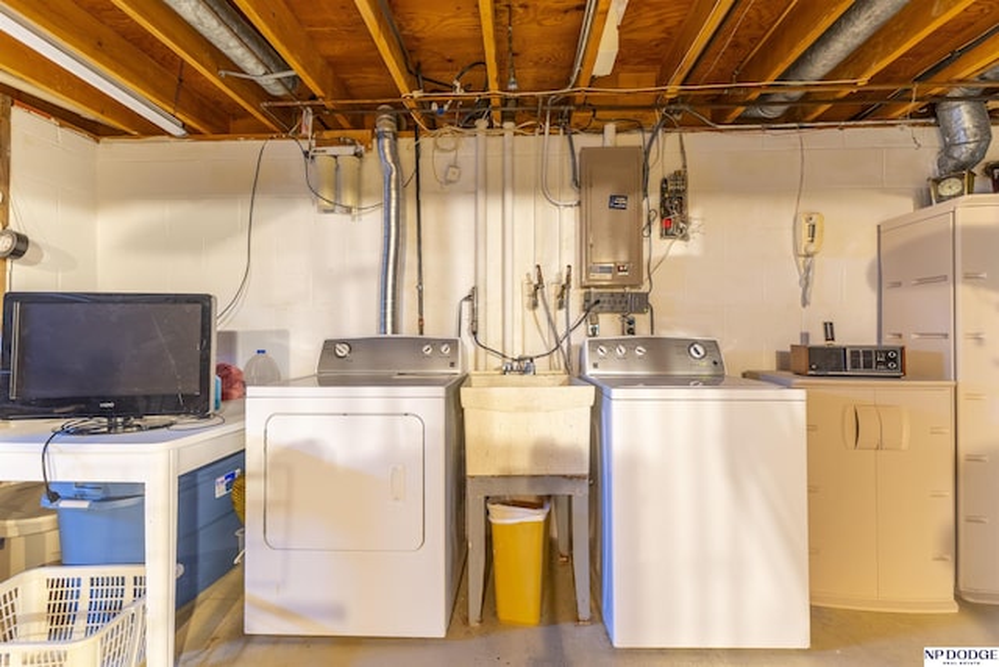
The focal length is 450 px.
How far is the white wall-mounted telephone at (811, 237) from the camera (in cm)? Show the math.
Opposite edges: (809, 212), (809, 257)
Physical size parallel to the image plane ~ 23.9 cm
Size in the image = 257 - 212 = 45 px
Depth = focal length * physical size / size in the image = 450 * 23.9 / 45 = 239.0 cm
